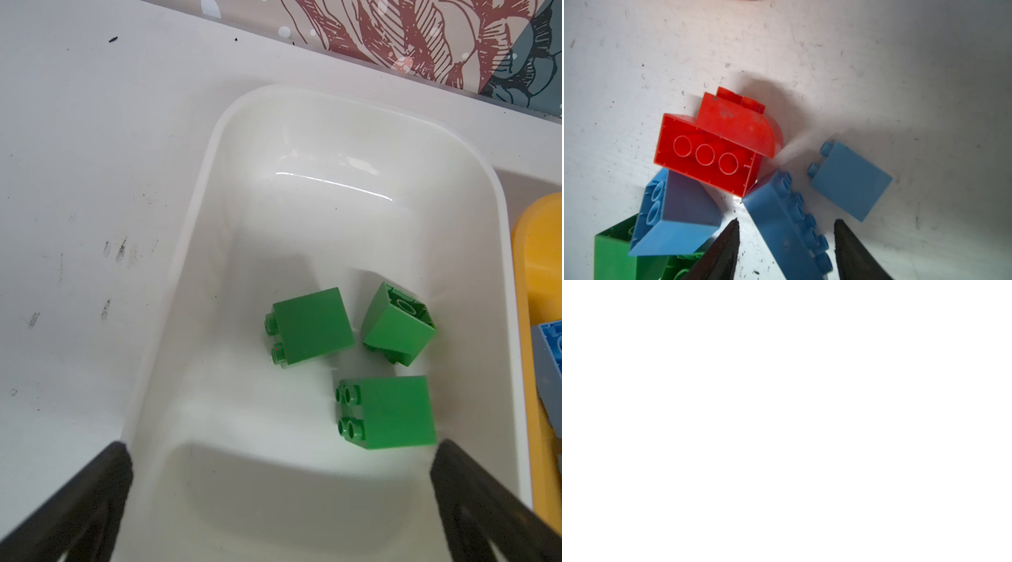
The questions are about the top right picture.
vertical gripper-frame offset to the long blue brick near (777, 218)? Answer in millimeters. Don't use digits.
Answer:
nine millimetres up
